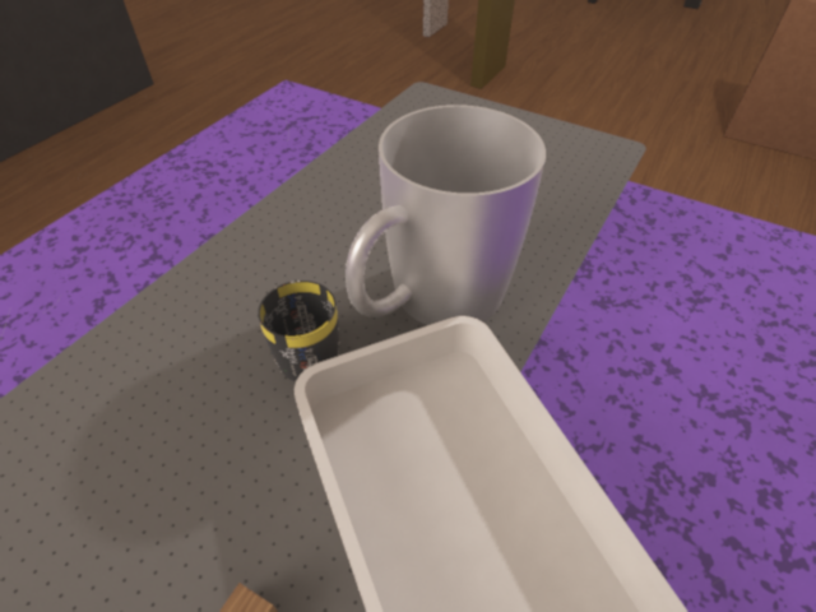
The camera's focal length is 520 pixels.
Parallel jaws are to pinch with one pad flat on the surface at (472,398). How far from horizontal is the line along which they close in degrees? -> 90
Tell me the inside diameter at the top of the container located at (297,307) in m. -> 0.04
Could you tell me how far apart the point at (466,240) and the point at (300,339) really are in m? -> 0.10
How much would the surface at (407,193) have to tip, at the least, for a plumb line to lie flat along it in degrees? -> 0
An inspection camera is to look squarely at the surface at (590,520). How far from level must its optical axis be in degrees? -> 0
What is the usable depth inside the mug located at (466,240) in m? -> 0.11
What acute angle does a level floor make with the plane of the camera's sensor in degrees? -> 42
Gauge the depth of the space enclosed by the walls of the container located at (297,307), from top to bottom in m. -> 0.04
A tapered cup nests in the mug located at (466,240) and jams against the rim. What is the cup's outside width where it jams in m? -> 0.09
